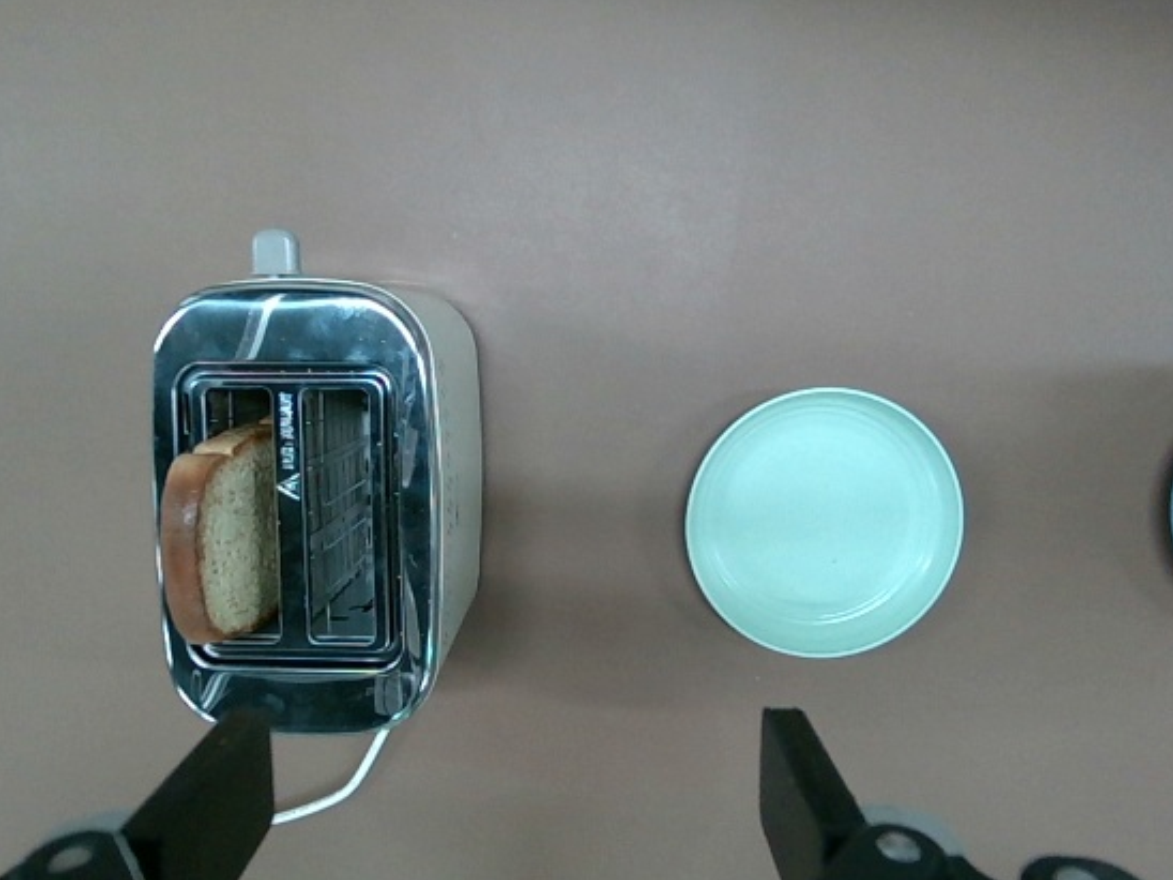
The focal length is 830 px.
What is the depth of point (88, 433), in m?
0.626
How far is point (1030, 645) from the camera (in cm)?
62.1
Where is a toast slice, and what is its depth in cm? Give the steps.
Location: (219, 553)
Edges: (214, 437), (223, 638)
Apparent size = √((223 − 214)² + (638 − 437)²) = 201 px
Actual size ≈ 10.2 cm
Depth = focal length × actual size ÷ apparent size = 830 × 10.2 ÷ 201 = 42.1 cm
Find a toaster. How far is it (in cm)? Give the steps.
Location: (362, 371)
Edges: (316, 279), (316, 731)
Apparent size = 731 − 279 = 452 px
Actual size ≈ 24.5 cm
Depth = focal length × actual size ÷ apparent size = 830 × 24.5 ÷ 452 = 45.0 cm
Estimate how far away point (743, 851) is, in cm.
64.7
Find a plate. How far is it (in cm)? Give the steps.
Location: (825, 521)
Edges: (686, 522), (962, 522)
Apparent size = 962 − 686 = 276 px
Actual size ≈ 19.8 cm
Depth = focal length × actual size ÷ apparent size = 830 × 19.8 ÷ 276 = 59.5 cm
